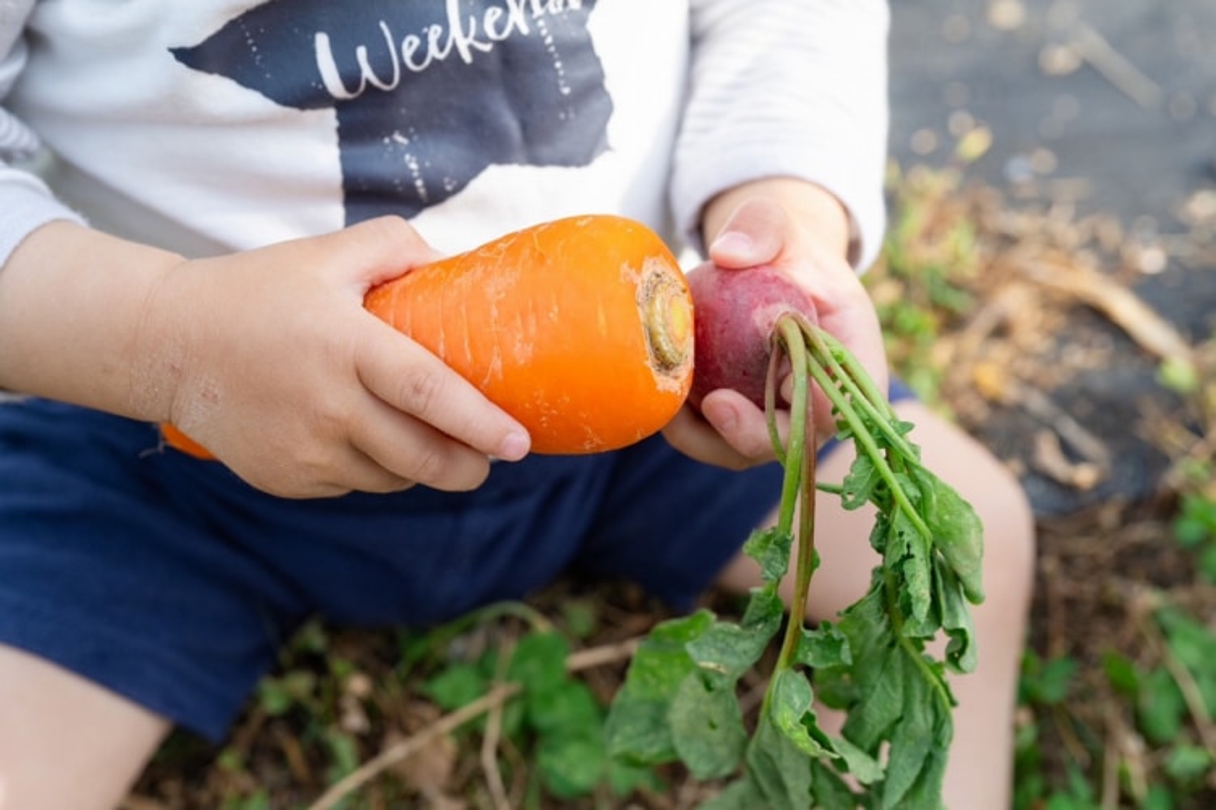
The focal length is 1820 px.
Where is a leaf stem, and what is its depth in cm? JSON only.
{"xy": [803, 485], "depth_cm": 45.9}
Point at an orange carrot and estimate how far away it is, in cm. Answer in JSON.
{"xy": [553, 328], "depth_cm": 46.5}
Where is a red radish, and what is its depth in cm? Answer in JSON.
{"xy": [738, 326], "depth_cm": 48.4}
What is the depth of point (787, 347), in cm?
47.2
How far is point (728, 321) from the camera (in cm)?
48.6
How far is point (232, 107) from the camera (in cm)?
51.5
